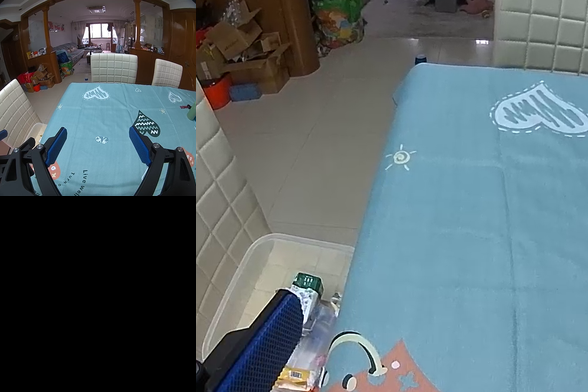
point (202, 117) depth (from camera) = 21.3 in
the bench at (541, 230) depth value = 15.0 in
point (272, 252) distance to camera = 24.9 in
viewer distance to point (385, 83) = 84.9 in
measured depth of point (381, 209) = 16.9 in
3D dist the bench at (541, 230) to point (250, 43) = 86.3 in
camera proximity point (250, 43) vs point (429, 78) = point (429, 78)
